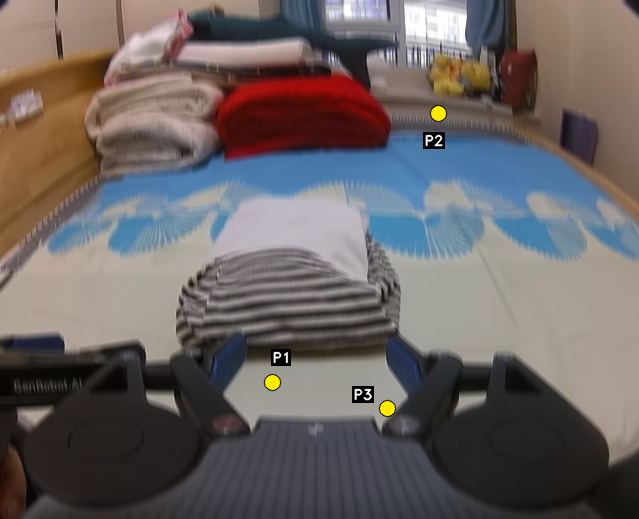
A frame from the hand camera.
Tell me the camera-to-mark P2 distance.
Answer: 122.4 cm
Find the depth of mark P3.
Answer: 26.9 cm
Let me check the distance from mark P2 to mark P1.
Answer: 142.6 cm
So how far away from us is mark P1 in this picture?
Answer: 30.0 cm
